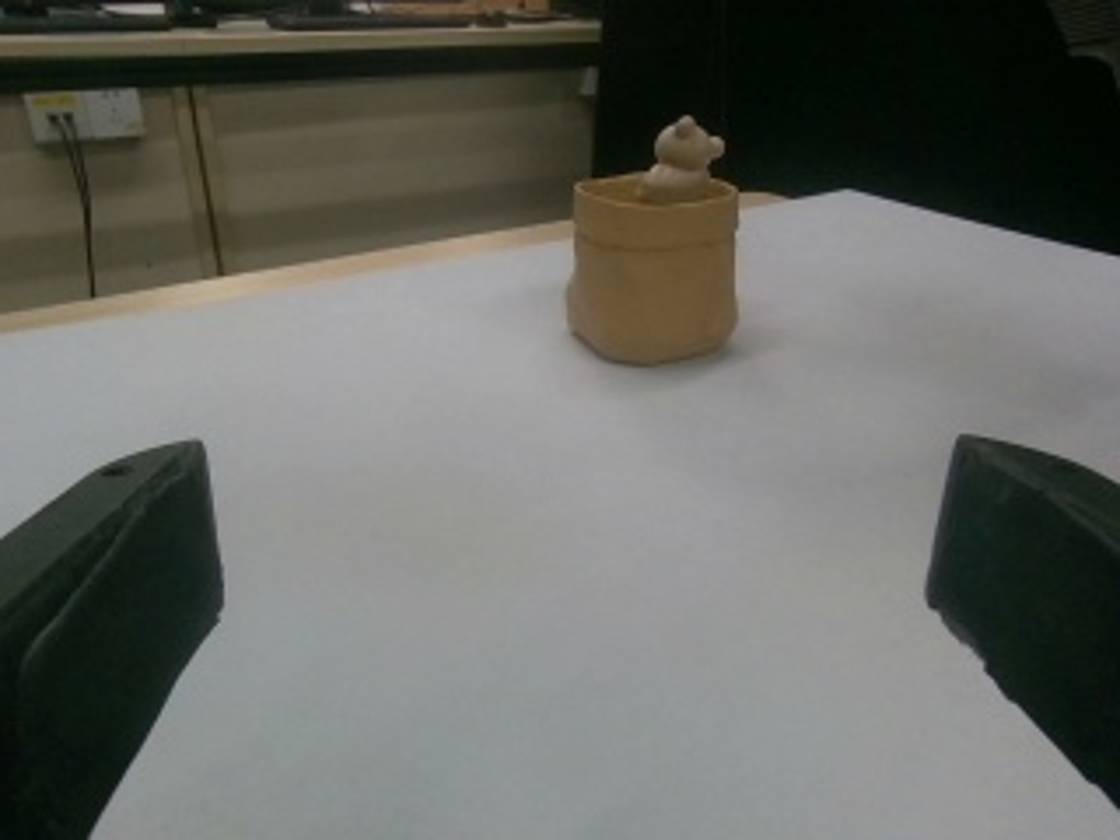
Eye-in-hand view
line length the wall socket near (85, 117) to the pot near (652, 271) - 50 inches
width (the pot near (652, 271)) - 3 inches
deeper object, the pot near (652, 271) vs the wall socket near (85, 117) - the wall socket
